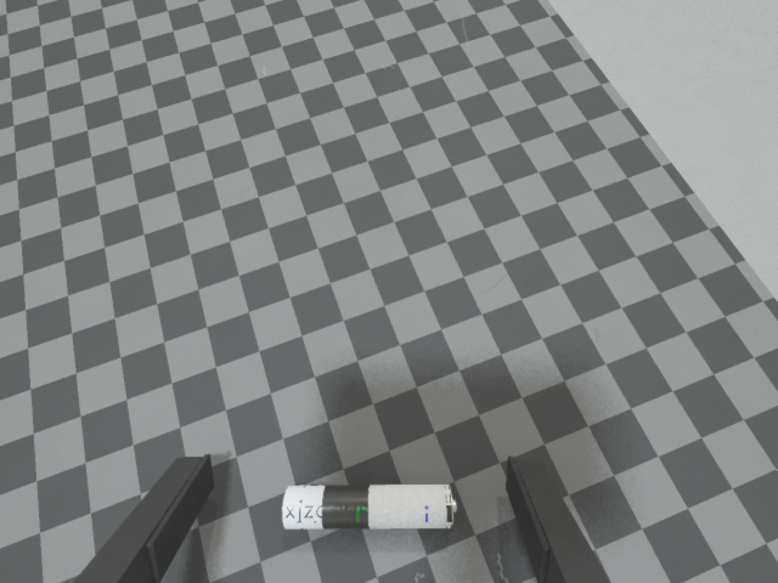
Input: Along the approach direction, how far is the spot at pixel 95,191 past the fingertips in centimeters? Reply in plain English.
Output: The axial distance from the jaws to the spot at pixel 95,191 is 6.8 centimeters.
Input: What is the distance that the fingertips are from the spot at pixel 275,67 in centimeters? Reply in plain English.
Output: Measured at the fingertips, my distance to the spot at pixel 275,67 is 16.2 centimeters.
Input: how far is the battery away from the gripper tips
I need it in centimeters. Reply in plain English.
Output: Measured at the fingertips, my distance to the battery is 0.9 centimeters.
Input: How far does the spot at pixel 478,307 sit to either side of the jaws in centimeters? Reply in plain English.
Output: Centering the tool tip on the spot at pixel 478,307 calls for a sideways translation of 3.6 centimeters to the right.
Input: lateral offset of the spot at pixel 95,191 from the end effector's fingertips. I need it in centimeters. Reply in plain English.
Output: The horizontal offset in the image from the tool tip to the spot at pixel 95,191 is 10.3 centimeters to the left.
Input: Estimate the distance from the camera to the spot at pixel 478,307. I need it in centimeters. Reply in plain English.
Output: From where the picture was taken, the spot at pixel 478,307 is about 14.3 centimeters away.
